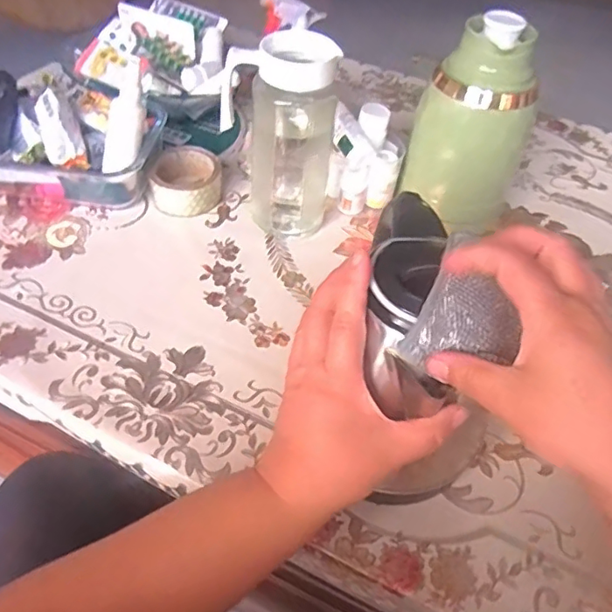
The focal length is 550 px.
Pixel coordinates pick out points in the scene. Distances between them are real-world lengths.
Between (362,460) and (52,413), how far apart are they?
291 millimetres

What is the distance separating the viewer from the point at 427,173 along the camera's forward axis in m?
0.66

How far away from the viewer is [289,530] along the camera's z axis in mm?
322

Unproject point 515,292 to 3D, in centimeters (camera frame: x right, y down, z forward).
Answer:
(10.9, -0.7, 28.8)

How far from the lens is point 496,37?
1.785ft

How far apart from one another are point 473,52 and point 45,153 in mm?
472

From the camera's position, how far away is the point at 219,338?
0.54 m

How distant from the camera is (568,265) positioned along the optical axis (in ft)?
0.99

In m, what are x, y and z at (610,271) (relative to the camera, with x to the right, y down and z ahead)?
(0.356, -0.040, 0.645)

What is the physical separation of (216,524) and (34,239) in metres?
0.44

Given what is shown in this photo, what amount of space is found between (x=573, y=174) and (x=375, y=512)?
0.59 m

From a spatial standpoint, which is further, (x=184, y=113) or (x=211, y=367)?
(x=184, y=113)

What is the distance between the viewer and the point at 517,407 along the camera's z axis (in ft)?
0.92

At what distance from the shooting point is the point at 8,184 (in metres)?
0.64

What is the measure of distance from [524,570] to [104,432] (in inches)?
13.77

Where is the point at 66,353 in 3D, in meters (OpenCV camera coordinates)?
(-0.223, 0.044, 0.513)

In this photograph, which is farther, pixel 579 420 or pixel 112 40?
pixel 112 40

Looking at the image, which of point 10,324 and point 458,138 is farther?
point 458,138

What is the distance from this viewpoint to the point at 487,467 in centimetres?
47.0

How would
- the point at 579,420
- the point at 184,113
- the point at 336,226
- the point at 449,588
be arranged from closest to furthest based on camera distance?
the point at 579,420 < the point at 449,588 < the point at 336,226 < the point at 184,113

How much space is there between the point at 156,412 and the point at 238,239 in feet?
0.78

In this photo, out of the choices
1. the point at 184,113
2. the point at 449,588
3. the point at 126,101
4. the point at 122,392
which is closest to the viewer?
the point at 449,588

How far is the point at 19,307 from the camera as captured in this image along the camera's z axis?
21.50 inches
